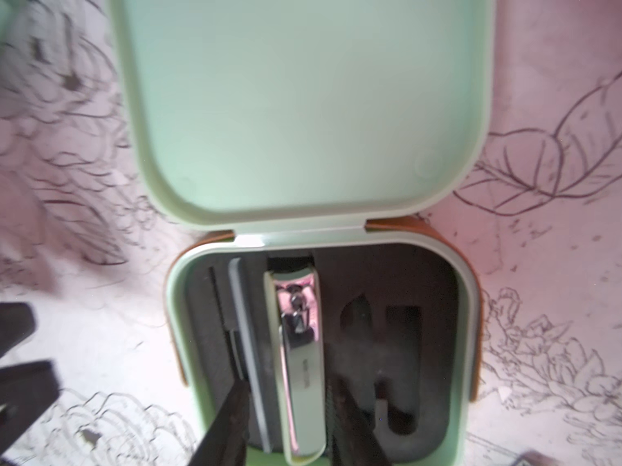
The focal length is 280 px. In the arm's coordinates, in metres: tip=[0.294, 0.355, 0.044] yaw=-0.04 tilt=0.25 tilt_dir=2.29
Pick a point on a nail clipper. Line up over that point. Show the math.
Nail clipper: at (298, 360)
Going straight down, the gripper lands at: (293, 378)
Offset right in the picture ≈ 0.002 m
Offset up in the picture ≈ 0.007 m
Picture right, in the arm's axes = (cos(yaw), sin(yaw)) = (cos(-0.04), sin(-0.04)) = (0.999, -0.040)
Picture up, in the arm's axes = (-sin(yaw), cos(yaw)) = (0.040, 0.999)
Move = offset right * picture right + offset up * picture up = 0.002 * (0.999, -0.040) + 0.007 * (0.040, 0.999) = (0.002, 0.007) m
New position = tip + move = (0.294, 0.355) + (0.002, 0.007) = (0.296, 0.362) m
Distance to move = sqrt(0.002^2 + 0.007^2) = 0.007 m
Lined up already (within 0.02 m)? 0.007 < 0.02, so yes
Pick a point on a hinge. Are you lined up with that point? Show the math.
Hinge: at (300, 233)
Going straight down, the gripper lands at: (293, 378)
Offset right in the picture ≈ 0.001 m
Offset up in the picture ≈ 0.052 m
Picture right, in the arm's axes = (cos(yaw), sin(yaw)) = (cos(-0.04), sin(-0.04)) = (0.999, -0.040)
Picture up, in the arm's axes = (-sin(yaw), cos(yaw)) = (0.040, 0.999)
Move = offset right * picture right + offset up * picture up = 0.001 * (0.999, -0.040) + 0.052 * (0.040, 0.999) = (0.003, 0.052) m
New position = tip + move = (0.294, 0.355) + (0.003, 0.052) = (0.297, 0.407) m
Distance to move = sqrt(0.003^2 + 0.052^2) = 0.052 m
Lined up (within 0.02 m)? 0.052 >= 0.02, so no
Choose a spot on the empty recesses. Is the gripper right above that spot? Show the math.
Empty recesses: at (403, 339)
Going straight down, the gripper lands at: (293, 378)
Offset right in the picture ≈ 0.038 m
Offset up in the picture ≈ 0.016 m
Picture right, in the arm's axes = (cos(yaw), sin(yaw)) = (cos(-0.04), sin(-0.04)) = (0.999, -0.040)
Picture up, in the arm's axes = (-sin(yaw), cos(yaw)) = (0.040, 0.999)
Move = offset right * picture right + offset up * picture up = 0.038 * (0.999, -0.040) + 0.016 * (0.040, 0.999) = (0.039, 0.014) m
New position = tip + move = (0.294, 0.355) + (0.039, 0.014) = (0.333, 0.369) m
Distance to move = sqrt(0.039^2 + 0.014^2) = 0.041 m
Lined up (within 0.02 m)? 0.041 >= 0.02, so no
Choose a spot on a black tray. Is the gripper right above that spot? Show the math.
Black tray: at (438, 305)
Going straight down, the gripper lands at: (293, 378)
Offset right in the picture ≈ 0.048 m
Offset up in the picture ≈ 0.030 m
Picture right, in the arm's axes = (cos(yaw), sin(yaw)) = (cos(-0.04), sin(-0.04)) = (0.999, -0.040)
Picture up, in the arm's axes = (-sin(yaw), cos(yaw)) = (0.040, 0.999)
Move = offset right * picture right + offset up * picture up = 0.048 * (0.999, -0.040) + 0.030 * (0.040, 0.999) = (0.049, 0.028) m
New position = tip + move = (0.294, 0.355) + (0.049, 0.028) = (0.343, 0.383) m
Distance to move = sqrt(0.049^2 + 0.028^2) = 0.056 m
Lined up (within 0.02 m)? 0.056 >= 0.02, so no
